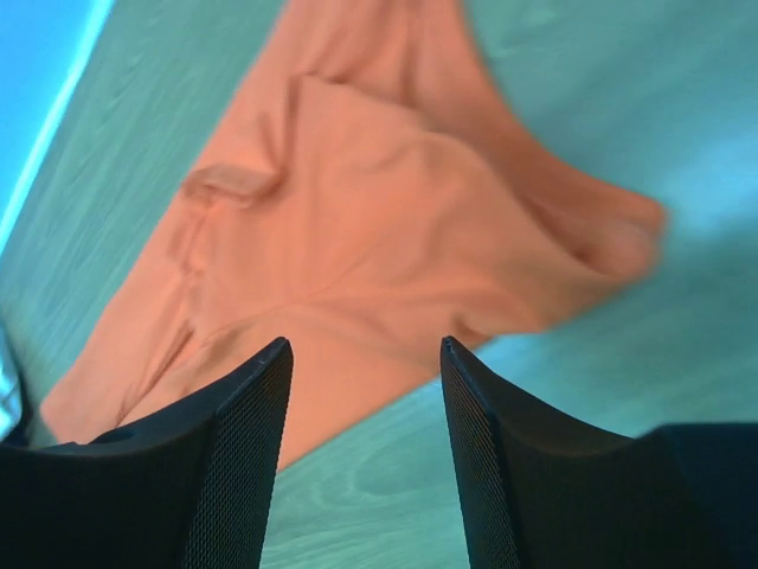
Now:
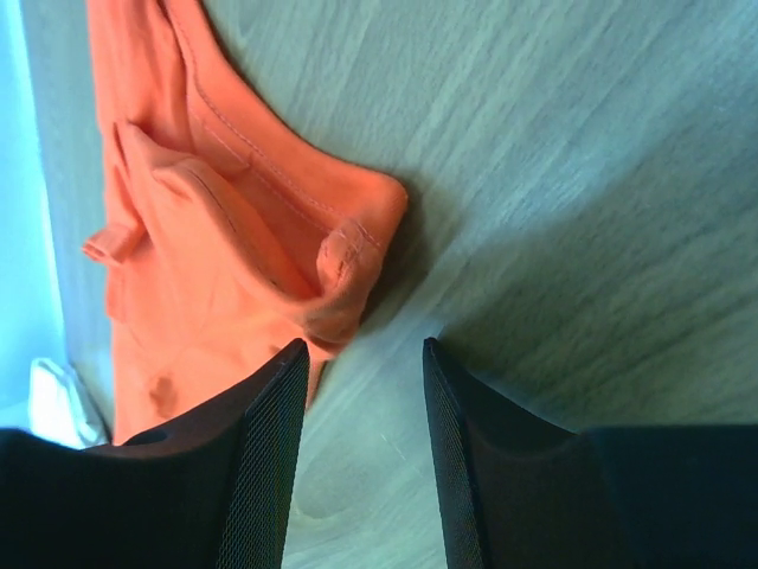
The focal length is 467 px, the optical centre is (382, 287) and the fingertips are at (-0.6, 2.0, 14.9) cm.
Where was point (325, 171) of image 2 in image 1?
[570, 178]
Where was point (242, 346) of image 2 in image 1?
[386, 312]
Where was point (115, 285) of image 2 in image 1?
[187, 226]
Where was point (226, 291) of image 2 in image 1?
[395, 257]
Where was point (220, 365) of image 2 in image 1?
[345, 327]
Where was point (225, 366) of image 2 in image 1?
[353, 329]
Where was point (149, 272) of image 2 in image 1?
[266, 222]
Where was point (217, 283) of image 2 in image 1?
[381, 249]
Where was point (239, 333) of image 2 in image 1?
[390, 299]
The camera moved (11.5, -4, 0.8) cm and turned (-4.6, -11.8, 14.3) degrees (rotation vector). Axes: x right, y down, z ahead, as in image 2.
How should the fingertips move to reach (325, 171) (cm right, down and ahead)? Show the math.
In image 1: (570, 178)
Lens distortion: small
Corrected for the turn = (570, 178) rotated by (4.6, 11.8, -14.3) degrees = (656, 61)
Shift in x = 656 - 325 = 331 px
Pixels from centre = 656 - 382 = 274 px
Depth = (focal length * move right - pixels from centre * move ahead) / shift = (467 * 11.5 - 274 * 0.8) / 331 = (5370.5 - 219.2) / 331 = 5151.3 / 331 = 15.6 cm
Right of the camera = (x - centre x) * depth / focal length = (325 - 382) * 15.6 / 467 = -1.9 cm
Down from the camera = (y - centre y) * depth / focal length = (171 - 287) * 15.6 / 467 = -3.9 cm
From the fingertips = (right, down, depth) - fingertips = (-1.9, -3.9, 15.6) - (-0.6, 2.0, 14.9) = (-1.3, -5.9, 0.7) cm
Between the fingers? no
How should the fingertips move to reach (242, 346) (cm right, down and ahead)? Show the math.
In image 1: (386, 312)
Lens distortion: small
Corrected for the turn = (386, 312) rotated by (4.6, 11.8, -14.3) degrees = (484, 261)
Shift in x = 484 - 242 = 242 px
Pixels from centre = 484 - 382 = 102 px
Depth = (focal length * move right - pixels from centre * move ahead) / shift = (467 * 11.5 - 102 * 0.8) / 242 = (5370.5 - 81.6) / 242 = 5288.9 / 242 = 21.9 cm
Right of the camera = (x - centre x) * depth / focal length = (242 - 382) * 21.9 / 467 = -6.6 cm
Down from the camera = (y - centre y) * depth / focal length = (346 - 287) * 21.9 / 467 = 2.8 cm
From the fingertips = (right, down, depth) - fingertips = (-6.6, 2.8, 21.9) - (-0.6, 2.0, 14.9) = (-6.0, 0.8, 7.0) cm
Between the fingers? no
